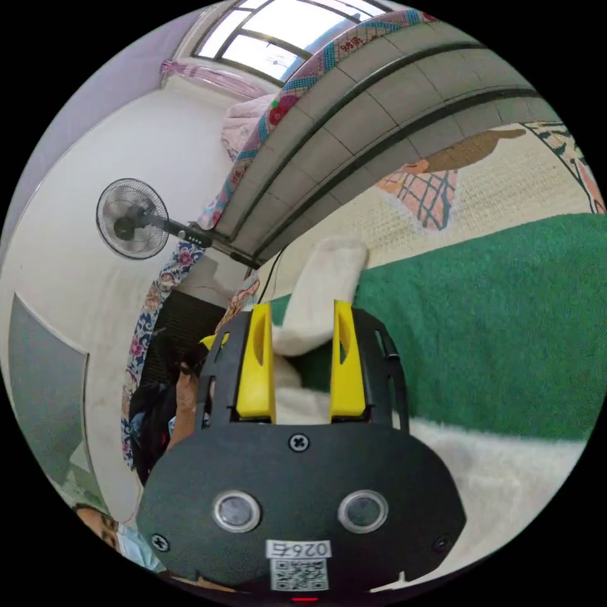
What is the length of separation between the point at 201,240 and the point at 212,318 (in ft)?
1.862

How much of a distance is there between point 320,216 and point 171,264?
3.598 ft

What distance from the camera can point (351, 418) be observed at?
0.197ft

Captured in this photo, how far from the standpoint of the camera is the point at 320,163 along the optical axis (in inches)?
26.46

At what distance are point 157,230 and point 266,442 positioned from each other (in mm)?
1154

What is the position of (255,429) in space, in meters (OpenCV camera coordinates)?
(-0.016, 0.039, 0.048)

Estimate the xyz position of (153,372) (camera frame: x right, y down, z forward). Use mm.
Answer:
(-1029, 444, 904)

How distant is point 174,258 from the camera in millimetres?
1081

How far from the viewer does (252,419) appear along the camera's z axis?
60 mm

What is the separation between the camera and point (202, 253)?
1.216 metres

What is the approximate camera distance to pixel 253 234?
122.0cm

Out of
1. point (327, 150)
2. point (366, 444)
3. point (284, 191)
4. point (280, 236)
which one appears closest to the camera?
point (366, 444)

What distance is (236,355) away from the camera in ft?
0.259

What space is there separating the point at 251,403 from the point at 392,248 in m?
0.299

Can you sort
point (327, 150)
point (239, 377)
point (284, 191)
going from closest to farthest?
point (239, 377) < point (327, 150) < point (284, 191)

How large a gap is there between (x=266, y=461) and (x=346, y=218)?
0.476m

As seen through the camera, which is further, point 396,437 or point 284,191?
point 284,191

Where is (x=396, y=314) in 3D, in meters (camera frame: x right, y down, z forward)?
(0.116, 0.010, 0.205)

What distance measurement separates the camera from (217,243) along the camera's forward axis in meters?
1.262

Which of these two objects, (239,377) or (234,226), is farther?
(234,226)

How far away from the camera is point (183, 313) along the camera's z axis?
1085mm

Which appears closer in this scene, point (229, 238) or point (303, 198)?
point (303, 198)

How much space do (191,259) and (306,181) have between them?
0.995m
